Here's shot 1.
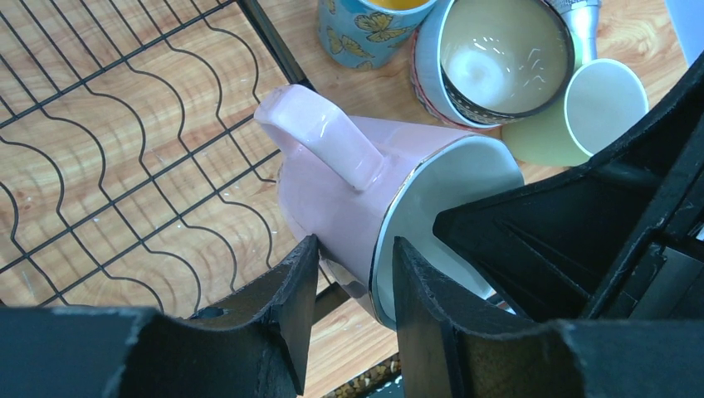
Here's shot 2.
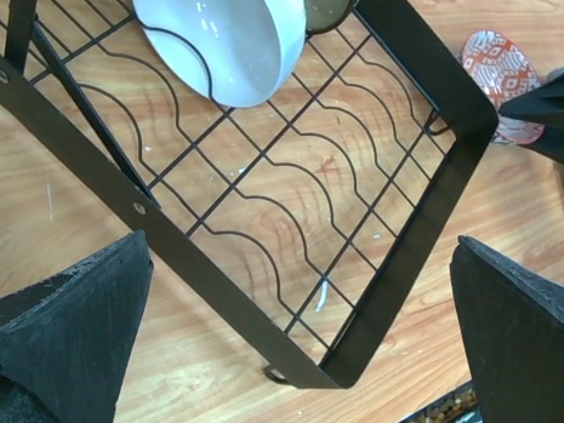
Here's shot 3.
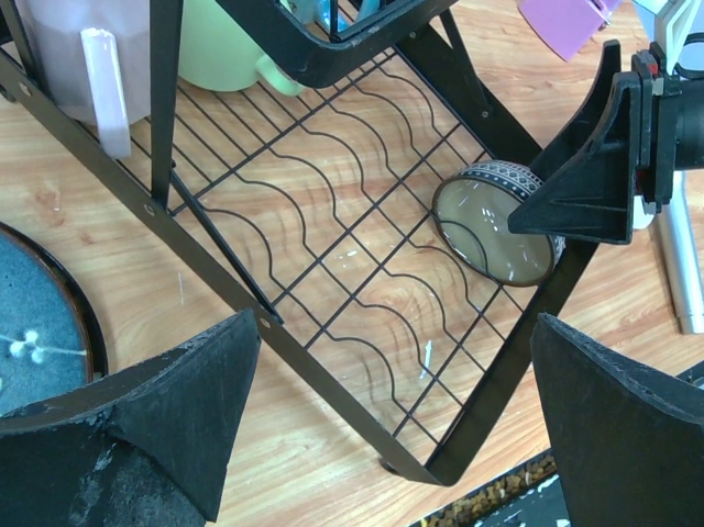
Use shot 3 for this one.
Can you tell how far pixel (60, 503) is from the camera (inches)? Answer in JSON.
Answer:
{"result_in": 2.5}
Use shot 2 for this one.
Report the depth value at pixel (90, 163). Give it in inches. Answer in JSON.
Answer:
{"result_in": 11.0}
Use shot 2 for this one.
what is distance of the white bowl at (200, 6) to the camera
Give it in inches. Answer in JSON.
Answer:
{"result_in": 13.8}
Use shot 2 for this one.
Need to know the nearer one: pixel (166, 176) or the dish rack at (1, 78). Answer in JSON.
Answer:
{"result": "dish rack at (1, 78)"}
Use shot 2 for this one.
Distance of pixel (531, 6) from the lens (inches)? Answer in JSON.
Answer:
{"result_in": 25.7}
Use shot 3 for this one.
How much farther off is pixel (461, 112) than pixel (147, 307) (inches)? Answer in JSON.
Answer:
{"result_in": 4.7}
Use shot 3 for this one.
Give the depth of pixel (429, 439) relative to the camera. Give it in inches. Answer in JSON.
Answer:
{"result_in": 14.5}
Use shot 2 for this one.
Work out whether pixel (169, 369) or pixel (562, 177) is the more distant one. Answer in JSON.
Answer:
{"result": "pixel (562, 177)"}
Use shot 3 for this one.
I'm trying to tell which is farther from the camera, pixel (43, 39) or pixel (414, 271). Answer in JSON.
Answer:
{"result": "pixel (414, 271)"}
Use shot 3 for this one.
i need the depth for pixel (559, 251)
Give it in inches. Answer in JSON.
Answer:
{"result_in": 14.8}
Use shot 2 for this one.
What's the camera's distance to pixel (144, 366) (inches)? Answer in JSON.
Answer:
{"result_in": 12.6}
